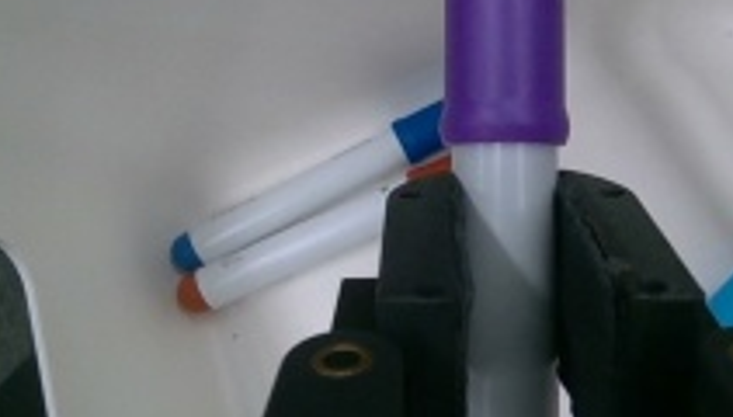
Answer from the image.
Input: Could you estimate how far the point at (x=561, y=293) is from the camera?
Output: 94 mm
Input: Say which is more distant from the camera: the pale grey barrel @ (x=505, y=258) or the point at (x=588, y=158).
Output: the point at (x=588, y=158)
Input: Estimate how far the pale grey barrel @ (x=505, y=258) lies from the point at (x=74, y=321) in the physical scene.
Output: 149 mm
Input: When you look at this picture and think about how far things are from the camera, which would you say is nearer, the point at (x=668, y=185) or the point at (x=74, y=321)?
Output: the point at (x=74, y=321)
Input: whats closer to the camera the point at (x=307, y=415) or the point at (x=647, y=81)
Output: the point at (x=307, y=415)
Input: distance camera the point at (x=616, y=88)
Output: 268 mm
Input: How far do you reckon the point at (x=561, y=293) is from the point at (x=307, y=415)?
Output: 42 mm
